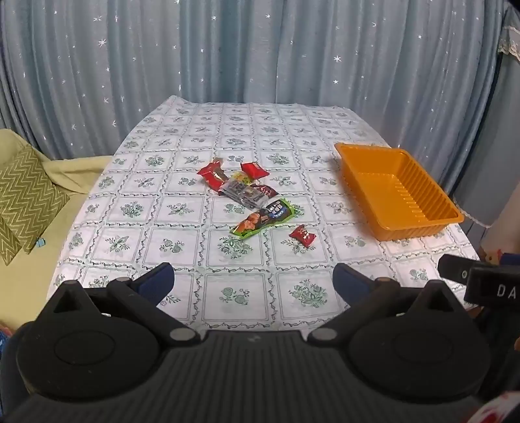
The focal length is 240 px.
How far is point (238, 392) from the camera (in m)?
0.040
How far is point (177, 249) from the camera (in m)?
0.374
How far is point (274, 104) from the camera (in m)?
0.921
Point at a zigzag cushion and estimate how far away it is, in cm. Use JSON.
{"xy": [44, 198], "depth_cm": 81.7}
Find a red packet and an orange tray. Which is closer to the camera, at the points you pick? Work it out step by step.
Red packet: at (300, 234), depth ≈ 39.2 cm
Orange tray: at (403, 203), depth ≈ 47.9 cm
Compare the depths: 39.2 < 47.9
Closer: red packet
